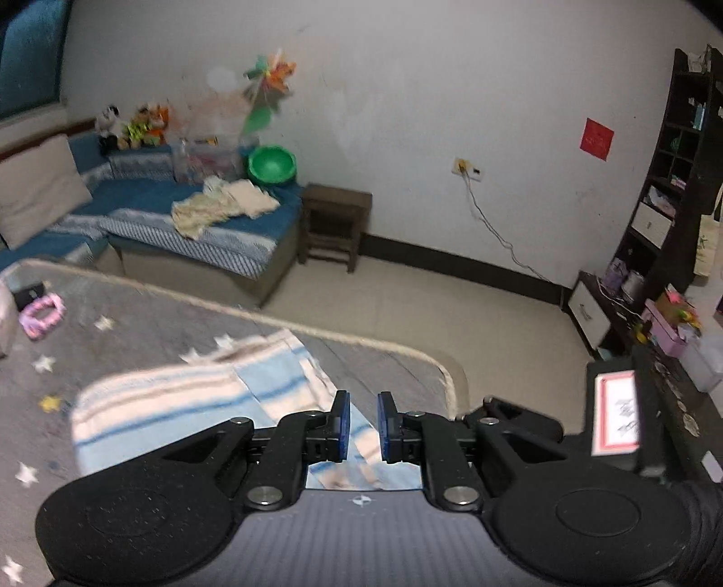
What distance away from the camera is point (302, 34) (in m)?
1.226

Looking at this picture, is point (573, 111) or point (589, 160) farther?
point (589, 160)

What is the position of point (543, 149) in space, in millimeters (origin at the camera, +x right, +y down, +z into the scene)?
(952, -893, 1428)

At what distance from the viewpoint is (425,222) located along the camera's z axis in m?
1.779

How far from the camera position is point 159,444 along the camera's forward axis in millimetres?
183

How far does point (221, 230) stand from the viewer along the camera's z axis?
3.860 ft

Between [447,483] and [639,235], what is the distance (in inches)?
86.32

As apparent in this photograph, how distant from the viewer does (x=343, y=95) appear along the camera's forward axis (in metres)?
1.421

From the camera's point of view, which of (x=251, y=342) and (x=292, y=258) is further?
(x=292, y=258)

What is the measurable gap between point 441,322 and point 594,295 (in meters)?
0.956

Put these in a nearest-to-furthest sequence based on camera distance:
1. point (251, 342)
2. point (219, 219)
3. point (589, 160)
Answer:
point (251, 342)
point (219, 219)
point (589, 160)

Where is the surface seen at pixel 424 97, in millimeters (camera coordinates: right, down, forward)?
(302, -1091, 1386)

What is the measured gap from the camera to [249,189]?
1.364m

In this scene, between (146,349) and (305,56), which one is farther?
(305,56)

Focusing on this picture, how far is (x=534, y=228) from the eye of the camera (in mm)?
1691

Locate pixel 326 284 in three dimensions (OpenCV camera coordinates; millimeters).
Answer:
(-182, -165, 1644)

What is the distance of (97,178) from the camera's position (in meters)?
1.444

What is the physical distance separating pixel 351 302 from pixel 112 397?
1.390 meters

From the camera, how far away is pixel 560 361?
1520mm

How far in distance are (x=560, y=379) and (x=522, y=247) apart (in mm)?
792

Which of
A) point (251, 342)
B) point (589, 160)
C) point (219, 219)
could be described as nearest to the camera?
point (251, 342)

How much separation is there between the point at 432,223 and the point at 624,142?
130.4 centimetres

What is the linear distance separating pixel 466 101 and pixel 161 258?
5.217 ft
